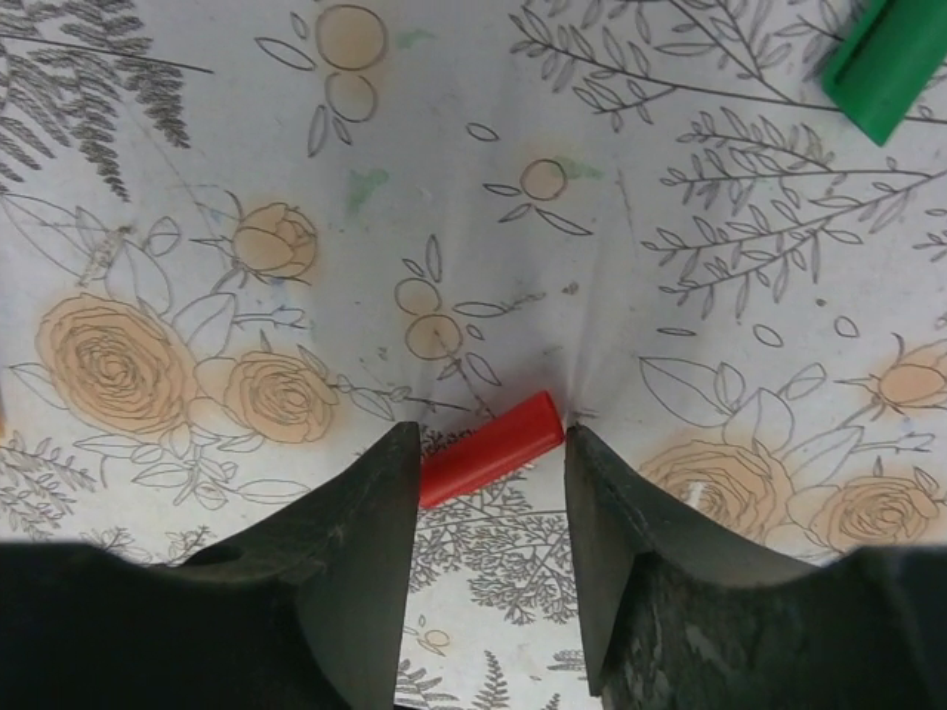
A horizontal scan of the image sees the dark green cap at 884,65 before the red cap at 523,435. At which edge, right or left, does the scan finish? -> left
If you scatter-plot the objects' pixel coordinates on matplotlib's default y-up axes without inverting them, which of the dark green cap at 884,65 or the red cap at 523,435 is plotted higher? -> the red cap
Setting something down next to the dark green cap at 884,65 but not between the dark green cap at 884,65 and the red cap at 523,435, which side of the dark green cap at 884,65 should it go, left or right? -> right
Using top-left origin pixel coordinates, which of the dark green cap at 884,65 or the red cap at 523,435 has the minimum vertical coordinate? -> the dark green cap
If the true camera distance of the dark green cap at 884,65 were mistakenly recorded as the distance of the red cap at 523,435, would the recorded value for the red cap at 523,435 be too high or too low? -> too low
